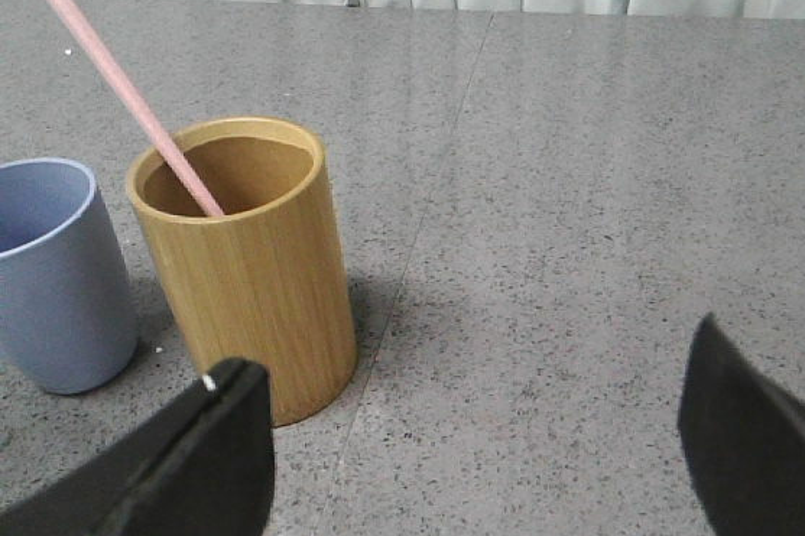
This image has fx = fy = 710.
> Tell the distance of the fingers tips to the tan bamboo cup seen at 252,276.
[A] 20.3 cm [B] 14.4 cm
A
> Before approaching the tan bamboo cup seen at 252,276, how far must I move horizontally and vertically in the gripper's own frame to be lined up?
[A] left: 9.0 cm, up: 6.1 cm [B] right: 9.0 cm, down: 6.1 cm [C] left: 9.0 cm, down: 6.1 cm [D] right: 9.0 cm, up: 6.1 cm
C
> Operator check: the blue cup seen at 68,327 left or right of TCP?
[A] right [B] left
B
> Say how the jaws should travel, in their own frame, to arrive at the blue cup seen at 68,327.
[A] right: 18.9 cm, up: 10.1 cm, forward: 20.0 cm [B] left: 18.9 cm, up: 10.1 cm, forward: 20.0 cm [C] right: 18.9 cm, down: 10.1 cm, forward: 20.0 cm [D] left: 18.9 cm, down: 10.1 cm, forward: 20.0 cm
D
